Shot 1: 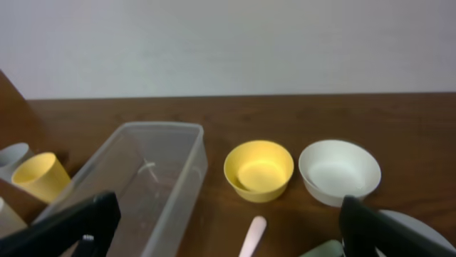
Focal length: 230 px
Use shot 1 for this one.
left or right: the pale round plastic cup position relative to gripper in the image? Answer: right
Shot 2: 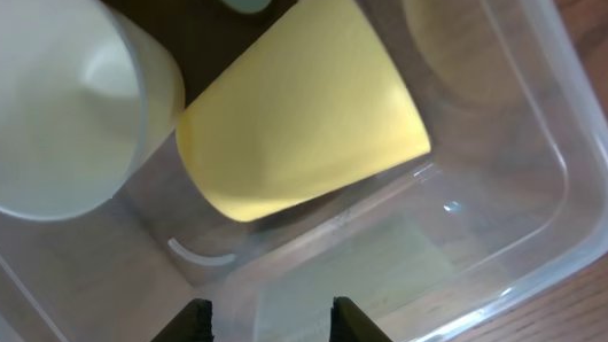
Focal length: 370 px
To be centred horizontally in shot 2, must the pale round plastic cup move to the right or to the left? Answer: right
